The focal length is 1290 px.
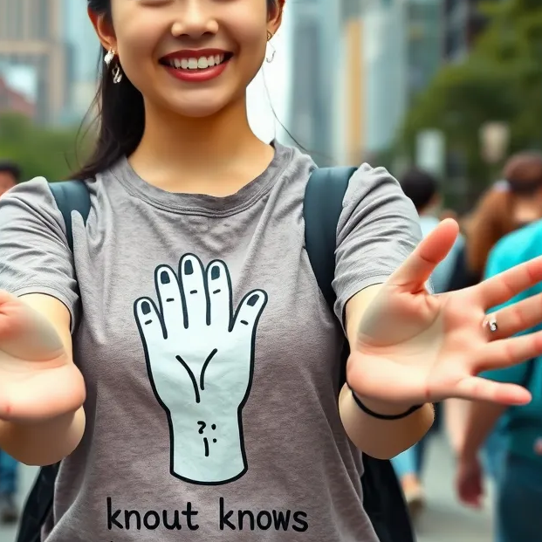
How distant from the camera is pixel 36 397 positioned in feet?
5.73

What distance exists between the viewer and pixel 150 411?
2.00 metres

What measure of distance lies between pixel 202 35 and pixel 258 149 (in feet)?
0.81

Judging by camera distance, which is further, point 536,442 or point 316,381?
point 536,442

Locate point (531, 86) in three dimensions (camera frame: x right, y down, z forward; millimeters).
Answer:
(5980, -4243, 29886)

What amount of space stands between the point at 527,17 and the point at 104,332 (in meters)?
24.4

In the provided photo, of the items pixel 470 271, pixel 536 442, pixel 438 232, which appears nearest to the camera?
pixel 438 232

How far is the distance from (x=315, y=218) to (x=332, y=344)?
0.67 feet

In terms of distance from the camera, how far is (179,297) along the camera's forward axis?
2.02 m

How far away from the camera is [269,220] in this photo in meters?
2.09

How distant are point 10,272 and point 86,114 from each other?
2.05 ft

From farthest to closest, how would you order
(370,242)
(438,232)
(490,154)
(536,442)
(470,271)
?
1. (490,154)
2. (470,271)
3. (536,442)
4. (370,242)
5. (438,232)

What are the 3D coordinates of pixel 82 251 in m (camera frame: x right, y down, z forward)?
(-0.30, -0.03, 2.07)

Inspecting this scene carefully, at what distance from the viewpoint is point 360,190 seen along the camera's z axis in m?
2.07

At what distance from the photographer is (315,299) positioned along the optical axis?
2029 mm

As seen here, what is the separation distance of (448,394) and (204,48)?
733mm

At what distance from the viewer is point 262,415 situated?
2.00 meters

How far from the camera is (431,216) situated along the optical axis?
8.72 meters

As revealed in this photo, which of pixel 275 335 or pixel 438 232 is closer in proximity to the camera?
pixel 438 232

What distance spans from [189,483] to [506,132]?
42.8 meters

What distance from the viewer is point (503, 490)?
12.6ft

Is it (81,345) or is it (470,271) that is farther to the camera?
(470,271)

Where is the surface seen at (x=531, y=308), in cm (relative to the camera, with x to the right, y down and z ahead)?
(34, 5, 172)
